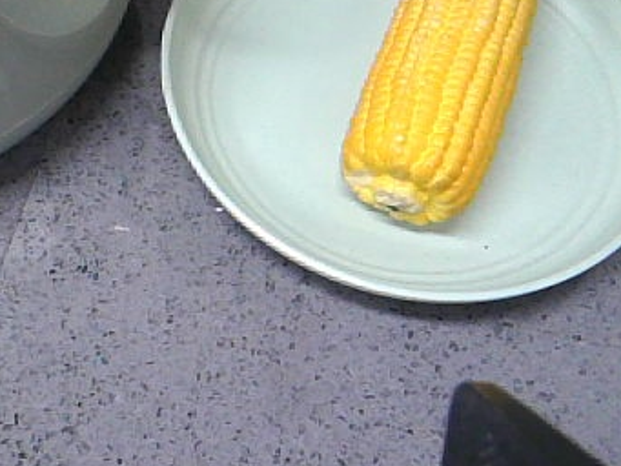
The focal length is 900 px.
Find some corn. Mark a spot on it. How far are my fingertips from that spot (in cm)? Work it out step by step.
Where the fingertips would meet: at (204, 446), depth ≈ 12.0 cm
Corn: at (443, 77), depth ≈ 31.5 cm
Forward = object depth − fingertip depth = 31.5 − 12.0 = 19.5 cm
Right of the fingertips ≈ 8.3 cm
Down from the fingertips ≈ -8.0 cm
Total distance = √(forward² + right² + down²) = √(19.5² + 8.3² + (-8.0)²) = 22.7 cm
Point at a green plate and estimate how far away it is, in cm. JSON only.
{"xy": [277, 20], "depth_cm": 37.7}
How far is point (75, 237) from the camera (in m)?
0.336
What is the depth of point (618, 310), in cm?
33.1
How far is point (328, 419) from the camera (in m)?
0.307
